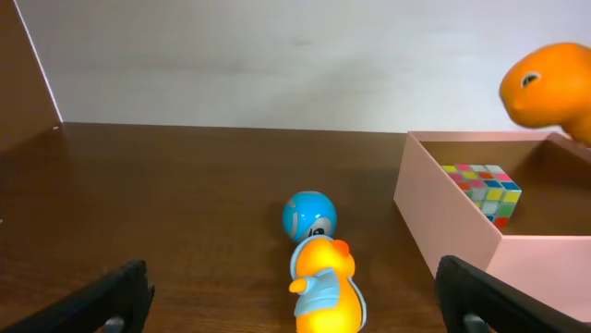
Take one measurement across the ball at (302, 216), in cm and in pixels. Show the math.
Real size ≈ 5.9 cm
Opposite edges: (282, 221), (336, 209)
Size in pixels = sqrt((336 - 282)^2 + (221 - 209)^2) = 55 px
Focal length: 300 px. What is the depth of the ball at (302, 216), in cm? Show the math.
Distance from the camera = focal length * real size / size in pixels = 300 * 5.9 / 55 = 32.2 cm
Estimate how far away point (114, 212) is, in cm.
39.2
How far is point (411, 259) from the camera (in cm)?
32.7
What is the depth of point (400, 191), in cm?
39.6
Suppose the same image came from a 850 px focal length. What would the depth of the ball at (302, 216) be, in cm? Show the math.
Distance from the camera = focal length * real size / size in pixels = 850 * 5.9 / 55 = 91.2 cm
